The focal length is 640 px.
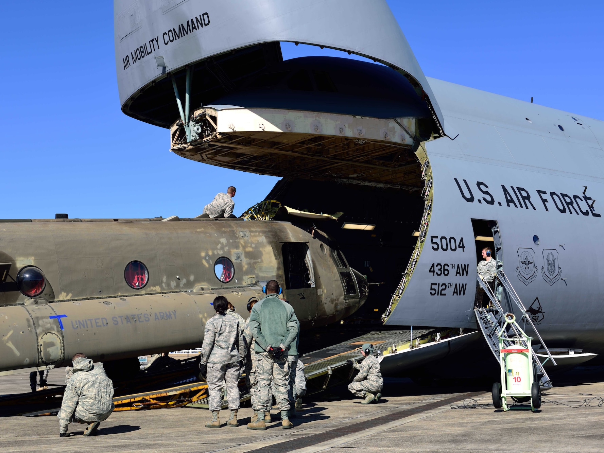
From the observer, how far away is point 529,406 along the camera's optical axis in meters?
11.9

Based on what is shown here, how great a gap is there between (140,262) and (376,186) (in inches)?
373

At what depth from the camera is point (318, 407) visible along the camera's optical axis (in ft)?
43.7

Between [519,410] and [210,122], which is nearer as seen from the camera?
[519,410]

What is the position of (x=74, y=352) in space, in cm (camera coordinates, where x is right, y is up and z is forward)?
(-429, -238, 1204)

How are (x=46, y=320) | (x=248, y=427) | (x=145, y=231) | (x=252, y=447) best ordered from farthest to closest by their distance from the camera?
(x=145, y=231), (x=46, y=320), (x=248, y=427), (x=252, y=447)

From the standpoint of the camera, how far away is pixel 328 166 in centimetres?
1889

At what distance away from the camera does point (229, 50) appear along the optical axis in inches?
551

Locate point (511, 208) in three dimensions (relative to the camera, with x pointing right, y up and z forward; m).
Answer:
(5.42, 0.47, 16.71)

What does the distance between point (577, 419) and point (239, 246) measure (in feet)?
27.6

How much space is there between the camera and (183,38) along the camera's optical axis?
14.7 metres

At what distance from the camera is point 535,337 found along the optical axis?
1697 centimetres

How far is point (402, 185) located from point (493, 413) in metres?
10.3

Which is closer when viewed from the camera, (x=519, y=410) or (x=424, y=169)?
(x=519, y=410)

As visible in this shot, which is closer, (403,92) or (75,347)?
(75,347)

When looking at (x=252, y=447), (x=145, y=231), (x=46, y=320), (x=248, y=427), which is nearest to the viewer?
(x=252, y=447)

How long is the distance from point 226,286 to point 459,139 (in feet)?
23.4

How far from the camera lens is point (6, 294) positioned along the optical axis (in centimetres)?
1237

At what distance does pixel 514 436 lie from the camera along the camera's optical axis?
28.9 ft

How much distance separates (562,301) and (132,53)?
1293 cm

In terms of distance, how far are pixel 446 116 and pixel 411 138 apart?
131cm

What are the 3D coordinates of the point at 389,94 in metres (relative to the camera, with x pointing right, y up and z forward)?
(2.26, 3.44, 16.71)

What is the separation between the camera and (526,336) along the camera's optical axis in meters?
12.7
